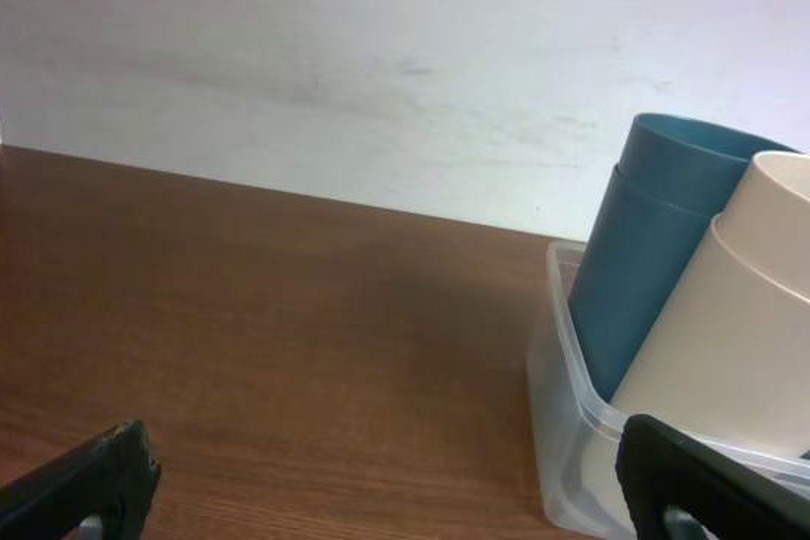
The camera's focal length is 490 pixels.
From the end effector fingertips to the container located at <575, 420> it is 17.6 centimeters.
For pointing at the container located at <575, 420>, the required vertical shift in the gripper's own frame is down.
